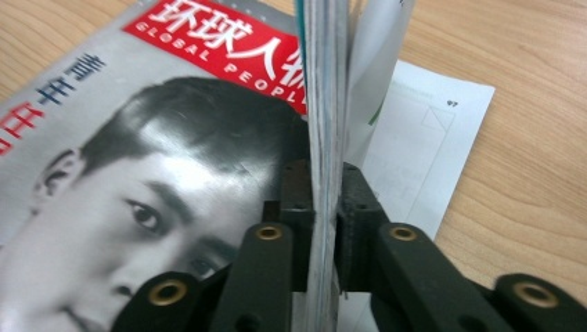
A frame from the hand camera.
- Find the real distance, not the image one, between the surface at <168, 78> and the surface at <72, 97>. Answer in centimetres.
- 4.8 centimetres
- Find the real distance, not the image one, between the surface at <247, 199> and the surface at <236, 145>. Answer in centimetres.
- 2.8 centimetres
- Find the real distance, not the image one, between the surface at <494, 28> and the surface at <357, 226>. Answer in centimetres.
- 17.7 centimetres
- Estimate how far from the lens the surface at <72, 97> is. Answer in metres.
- 0.153 metres
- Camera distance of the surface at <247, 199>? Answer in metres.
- 0.131 metres
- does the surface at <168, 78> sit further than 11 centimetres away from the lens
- Yes
